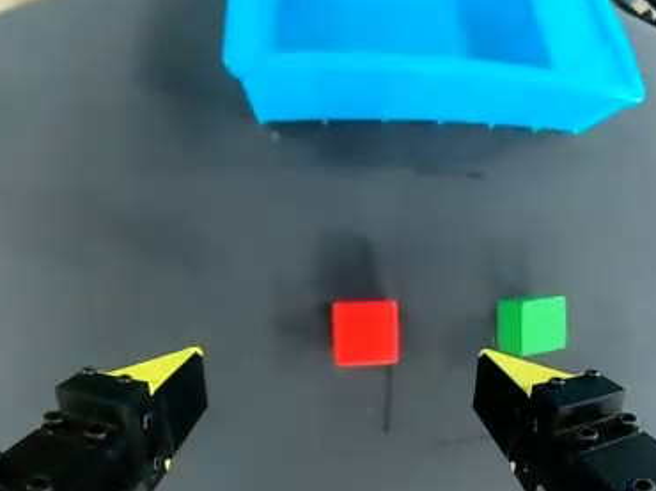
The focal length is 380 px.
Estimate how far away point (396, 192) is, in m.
0.210
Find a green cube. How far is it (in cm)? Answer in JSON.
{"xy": [531, 323], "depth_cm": 17.3}
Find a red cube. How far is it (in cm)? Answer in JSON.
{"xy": [366, 325], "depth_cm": 17.0}
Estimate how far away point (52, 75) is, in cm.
21.0
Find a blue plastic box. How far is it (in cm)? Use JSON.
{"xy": [392, 0], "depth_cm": 23.1}
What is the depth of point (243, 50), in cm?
14.4
